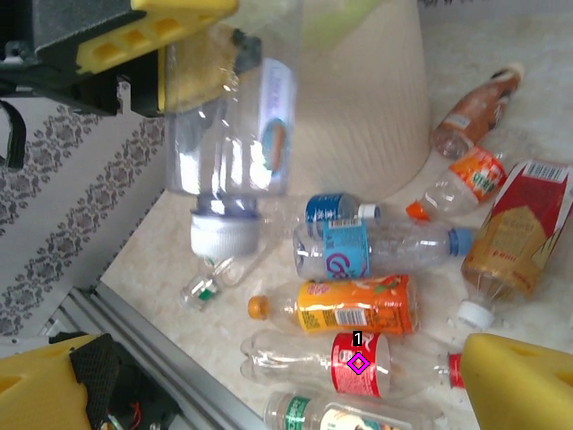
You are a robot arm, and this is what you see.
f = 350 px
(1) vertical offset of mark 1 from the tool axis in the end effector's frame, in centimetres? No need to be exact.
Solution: Down: 20 cm.
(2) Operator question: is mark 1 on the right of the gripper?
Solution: Yep.
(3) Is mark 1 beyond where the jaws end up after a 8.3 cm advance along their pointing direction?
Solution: Yep.
